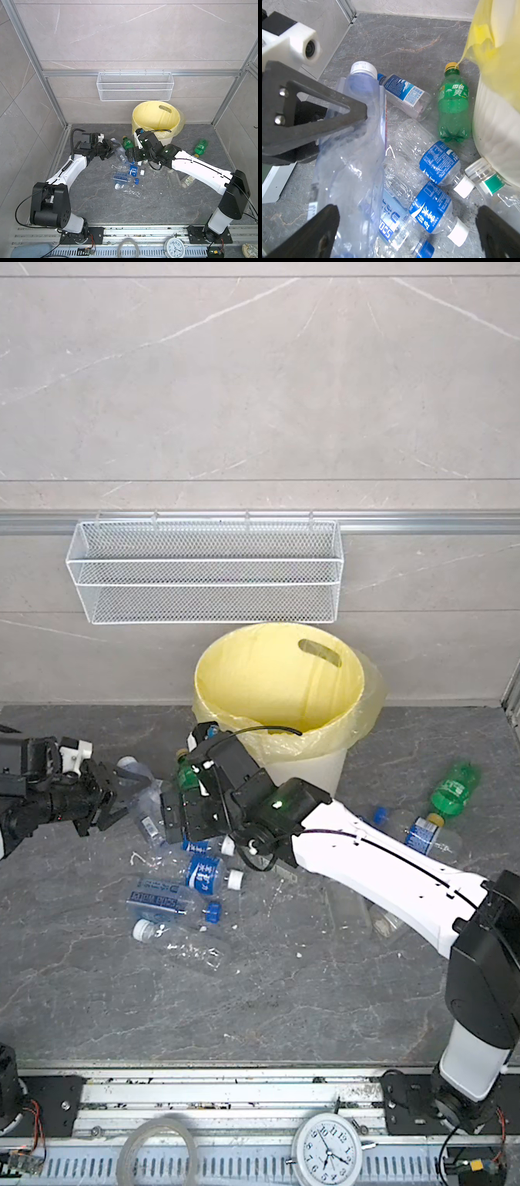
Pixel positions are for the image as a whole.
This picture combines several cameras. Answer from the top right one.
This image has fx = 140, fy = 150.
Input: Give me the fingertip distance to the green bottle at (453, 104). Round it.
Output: around 21 cm
